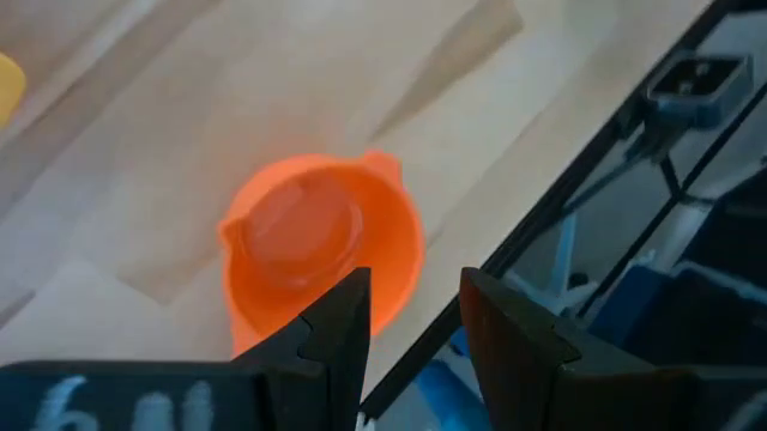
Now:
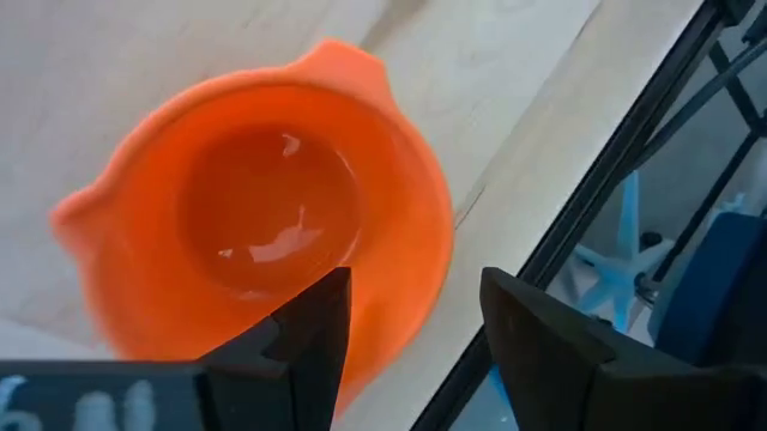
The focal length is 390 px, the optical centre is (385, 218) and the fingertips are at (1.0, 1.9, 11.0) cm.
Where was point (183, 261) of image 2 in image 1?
[250, 254]
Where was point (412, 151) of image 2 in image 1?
[404, 208]
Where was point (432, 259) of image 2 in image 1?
[407, 269]
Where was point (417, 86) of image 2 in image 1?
[410, 157]
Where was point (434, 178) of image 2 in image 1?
[415, 223]
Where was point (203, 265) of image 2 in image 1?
[258, 261]
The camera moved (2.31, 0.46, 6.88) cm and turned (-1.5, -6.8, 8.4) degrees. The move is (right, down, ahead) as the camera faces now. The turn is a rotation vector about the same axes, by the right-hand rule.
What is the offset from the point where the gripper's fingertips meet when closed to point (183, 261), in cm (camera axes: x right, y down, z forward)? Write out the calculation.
In image 1: (250, 254)
Lens distortion: small
Corrected for the turn = (250, 254) rotated by (1.5, 6.8, -8.4) degrees = (306, 258)
Parallax in x = 306 − 183 = 123 px
Pixels from centre = 306 − 385 = -79 px
Depth = (focal length × move right − pixels from centre × move ahead) / parallax = (390 × 2.31 − (-79) × 6.88) / 123 = (900.9 − (-543.52)) / 123 = 1444.42 / 123 = 11.7 cm
Right of the camera = (x − centre x) × depth / focal length = (183 − 385) × 11.7 / 390 = -6.1 cm
Down from the camera = (y − centre y) × depth / focal length = (261 − 218) × 11.7 / 390 = 1.3 cm
From the fingertips = (right, down, depth) − fingertips = (-6.1, 1.3, 11.7) − (1.0, 1.9, 11.0) = (-7.1, -0.6, 0.7) cm
Between the fingers? no
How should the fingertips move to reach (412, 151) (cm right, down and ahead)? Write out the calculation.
In image 1: (404, 208)
Lens distortion: small
Corrected for the turn = (404, 208) rotated by (1.5, 6.8, -8.4) degrees = (448, 191)
Parallax in y = 191 − 151 = 40 px
Pixels from centre = 191 − 218 = -27 px
Depth = (focal length × move down − pixels from centre × move ahead) / parallax = (390 × 0.46 − (-27) × 6.88) / 40 = (179.4 − (-185.76)) / 40 = 365.16 / 40 = 9.1 cm
Right of the camera = (x − centre x) × depth / focal length = (412 − 385) × 9.1 / 390 = 0.6 cm
Down from the camera = (y − centre y) × depth / focal length = (151 − 218) × 9.1 / 390 = -1.6 cm
From the fingertips = (right, down, depth) − fingertips = (0.6, -1.6, 9.1) − (1.0, 1.9, 11.0) = (-0.4, -3.5, -1.9) cm
Between the fingers? no
